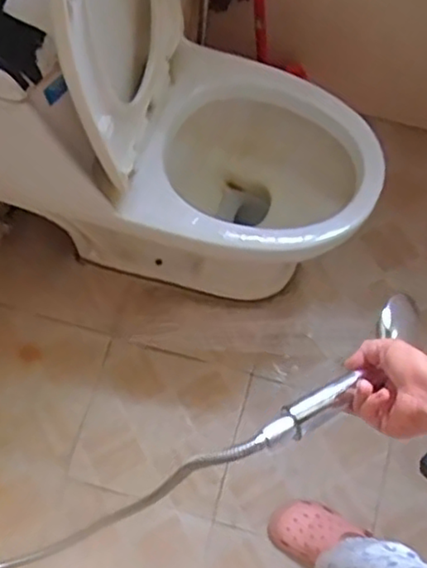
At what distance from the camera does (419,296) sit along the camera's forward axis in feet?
4.82

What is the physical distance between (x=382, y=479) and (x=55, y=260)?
2.687ft

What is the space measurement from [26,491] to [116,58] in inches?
32.35

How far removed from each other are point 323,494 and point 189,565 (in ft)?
0.98

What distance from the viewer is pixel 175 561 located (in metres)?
1.19

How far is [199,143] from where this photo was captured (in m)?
1.30

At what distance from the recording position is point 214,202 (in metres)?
1.37

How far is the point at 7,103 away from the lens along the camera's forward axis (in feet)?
2.88

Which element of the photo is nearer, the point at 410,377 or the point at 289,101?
the point at 410,377

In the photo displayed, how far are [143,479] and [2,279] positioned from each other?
1.692ft

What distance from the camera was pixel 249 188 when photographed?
132.7 centimetres

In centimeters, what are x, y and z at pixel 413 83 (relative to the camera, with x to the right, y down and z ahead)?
(45.8, -45.7, 155.9)

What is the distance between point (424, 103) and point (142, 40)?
847mm

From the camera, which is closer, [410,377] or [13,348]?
[410,377]

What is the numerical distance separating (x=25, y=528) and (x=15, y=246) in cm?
57.7

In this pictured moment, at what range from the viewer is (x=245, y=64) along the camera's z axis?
3.876 ft

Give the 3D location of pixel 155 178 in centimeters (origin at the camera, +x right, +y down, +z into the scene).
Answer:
(-9.2, -16.6, 105.8)

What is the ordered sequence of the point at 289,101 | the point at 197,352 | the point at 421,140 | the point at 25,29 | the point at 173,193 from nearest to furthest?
1. the point at 25,29
2. the point at 173,193
3. the point at 289,101
4. the point at 197,352
5. the point at 421,140

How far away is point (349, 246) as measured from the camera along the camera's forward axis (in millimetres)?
1462

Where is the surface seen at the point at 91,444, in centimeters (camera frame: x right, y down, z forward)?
(-24.1, 31.8, 128.7)

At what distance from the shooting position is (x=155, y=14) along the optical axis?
1.05m

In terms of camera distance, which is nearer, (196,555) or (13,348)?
(196,555)

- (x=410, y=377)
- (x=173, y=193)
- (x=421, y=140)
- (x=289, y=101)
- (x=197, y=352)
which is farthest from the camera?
(x=421, y=140)
